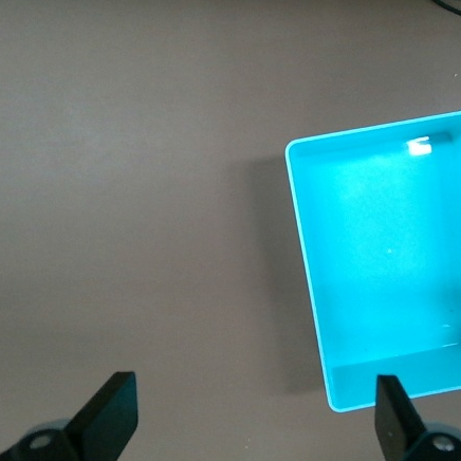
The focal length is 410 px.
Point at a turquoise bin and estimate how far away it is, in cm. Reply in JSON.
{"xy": [401, 244], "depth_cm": 56.2}
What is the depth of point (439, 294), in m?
0.569
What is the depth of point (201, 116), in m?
0.540
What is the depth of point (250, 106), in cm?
54.1
